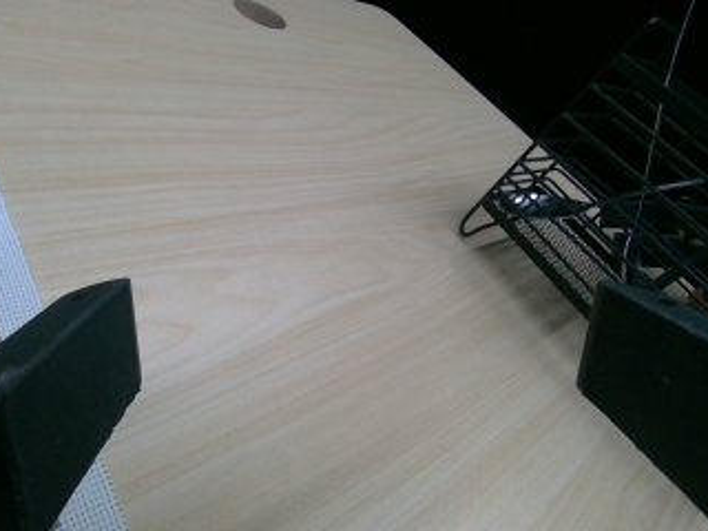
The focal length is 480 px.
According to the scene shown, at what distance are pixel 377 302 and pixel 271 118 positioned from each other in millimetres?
148

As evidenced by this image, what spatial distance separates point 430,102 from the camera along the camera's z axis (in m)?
0.463

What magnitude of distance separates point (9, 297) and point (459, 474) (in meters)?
0.179

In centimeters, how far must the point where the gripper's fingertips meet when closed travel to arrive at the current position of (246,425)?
8.0

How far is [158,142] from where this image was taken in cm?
24.1

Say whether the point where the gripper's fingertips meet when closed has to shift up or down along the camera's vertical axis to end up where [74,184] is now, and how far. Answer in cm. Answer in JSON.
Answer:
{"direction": "up", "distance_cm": 4.2}

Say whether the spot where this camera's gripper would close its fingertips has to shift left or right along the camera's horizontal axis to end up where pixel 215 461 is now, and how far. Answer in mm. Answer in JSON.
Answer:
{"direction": "left", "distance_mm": 45}

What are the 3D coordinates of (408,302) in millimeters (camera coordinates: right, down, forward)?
(27, 19, 252)

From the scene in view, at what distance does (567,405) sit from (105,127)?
27.5 centimetres

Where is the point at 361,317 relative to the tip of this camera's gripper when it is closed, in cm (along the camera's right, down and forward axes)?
(0.3, 1.7, 11.4)

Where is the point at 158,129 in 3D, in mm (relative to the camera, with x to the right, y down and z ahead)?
(-104, -72, 248)

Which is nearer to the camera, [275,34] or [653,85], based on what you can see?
[653,85]

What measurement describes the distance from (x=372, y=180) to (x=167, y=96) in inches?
5.35

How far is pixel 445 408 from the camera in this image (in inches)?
8.49

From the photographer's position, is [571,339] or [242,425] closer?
[242,425]

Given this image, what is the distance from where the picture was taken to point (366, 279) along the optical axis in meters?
0.247

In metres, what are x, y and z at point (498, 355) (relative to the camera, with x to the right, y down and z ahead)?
(0.075, 0.047, 0.258)

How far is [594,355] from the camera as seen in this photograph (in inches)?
3.70

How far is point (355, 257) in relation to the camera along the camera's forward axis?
25.4cm

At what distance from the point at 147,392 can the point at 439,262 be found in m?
0.185

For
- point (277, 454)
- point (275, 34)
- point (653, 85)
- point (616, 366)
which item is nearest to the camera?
point (616, 366)

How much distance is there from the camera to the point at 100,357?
0.075 m

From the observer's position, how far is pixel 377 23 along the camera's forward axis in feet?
1.836

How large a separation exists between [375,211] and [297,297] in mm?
98

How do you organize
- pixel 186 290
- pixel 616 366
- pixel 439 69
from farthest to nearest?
1. pixel 439 69
2. pixel 186 290
3. pixel 616 366

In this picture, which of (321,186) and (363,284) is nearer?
(363,284)

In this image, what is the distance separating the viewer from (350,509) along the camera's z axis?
6.44 inches
